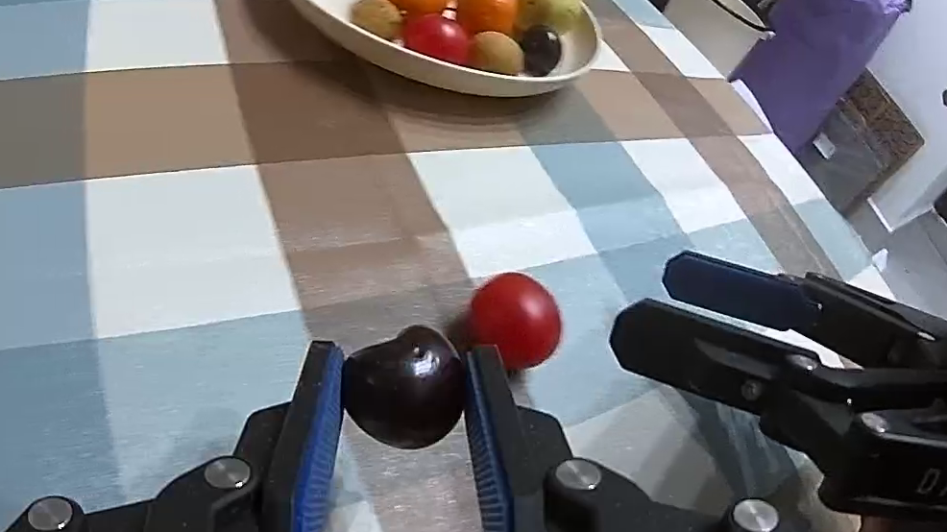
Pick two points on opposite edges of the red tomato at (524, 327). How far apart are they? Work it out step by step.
Actual span ≈ 3.2 cm
Edge pixels: (478, 288), (553, 351)
Span in the image = √((553 - 478)² + (351 - 288)²) = 98 px
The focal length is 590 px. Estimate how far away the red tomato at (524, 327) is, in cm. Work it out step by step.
Distance = focal length · actual span / span in the image = 590 · 3.2 / 98 = 19.3 cm
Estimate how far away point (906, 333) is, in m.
0.143
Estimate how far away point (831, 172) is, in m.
1.224
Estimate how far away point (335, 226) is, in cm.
21.4
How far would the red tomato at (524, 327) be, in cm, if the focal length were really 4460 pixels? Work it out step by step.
Distance = focal length · actual span / span in the image = 4460 · 3.2 / 98 = 145.6 cm
